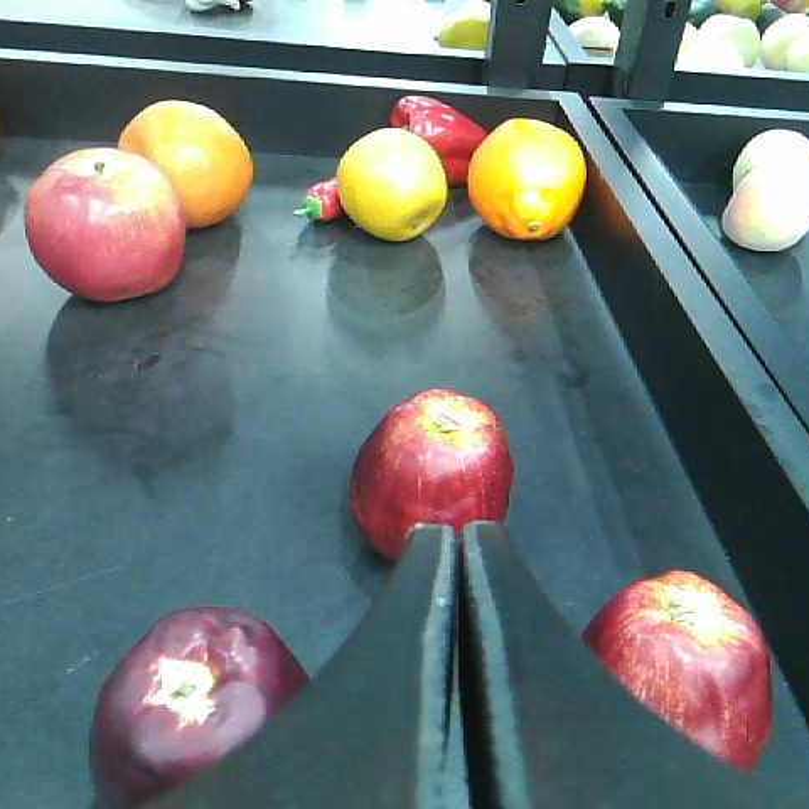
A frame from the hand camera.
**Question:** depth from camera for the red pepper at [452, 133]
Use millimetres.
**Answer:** It's about 725 mm away.

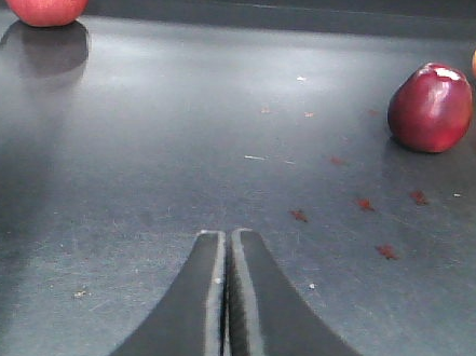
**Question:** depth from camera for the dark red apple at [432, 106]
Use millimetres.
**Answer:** It's about 507 mm away.

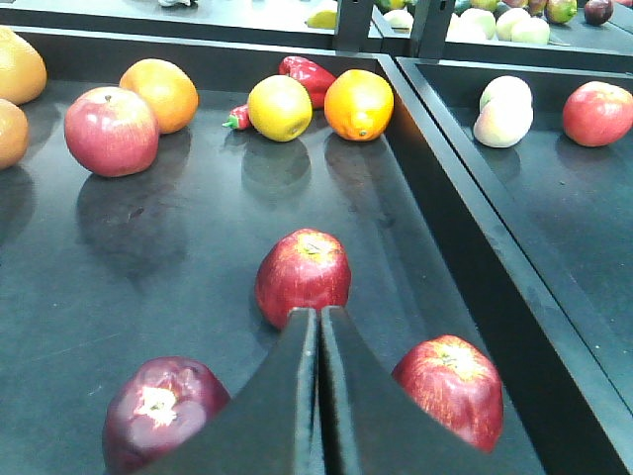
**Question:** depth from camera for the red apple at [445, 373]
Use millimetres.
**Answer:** It's about 294 mm away.

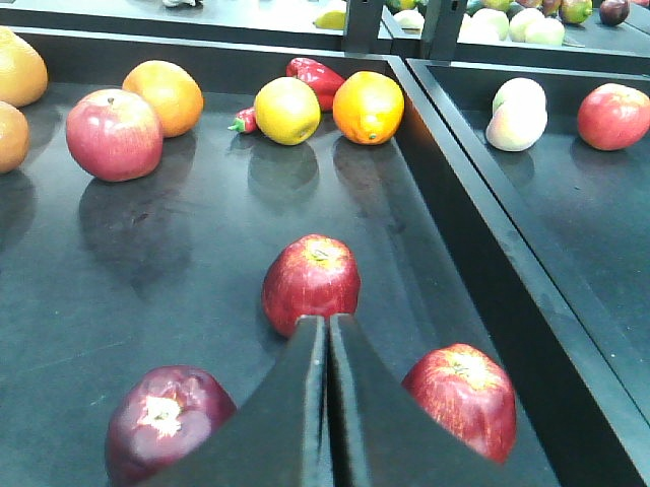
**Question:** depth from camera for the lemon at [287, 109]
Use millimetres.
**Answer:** It's about 615 mm away.

